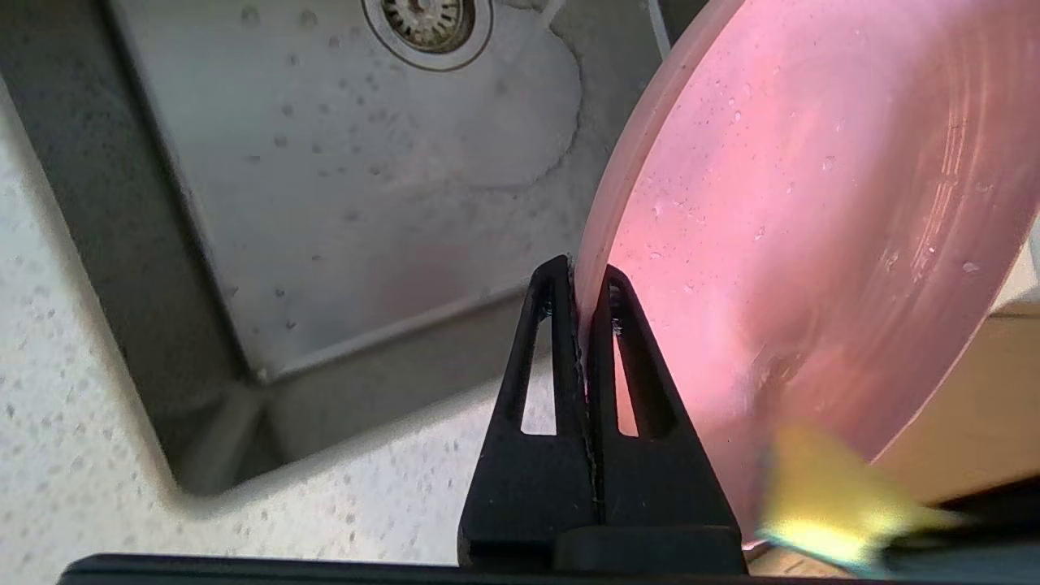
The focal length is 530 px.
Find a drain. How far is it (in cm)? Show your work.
Position in the image: (435, 31)
Endpoints: (376, 35), (489, 35)
Apparent size = 489 − 376 = 113 px
True size ≈ 10.9 cm
Depth = focal length × true size ÷ apparent size = 530 × 10.9 ÷ 113 = 51.1 cm
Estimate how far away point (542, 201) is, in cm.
53.1
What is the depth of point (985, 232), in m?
0.19
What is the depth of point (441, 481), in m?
0.26
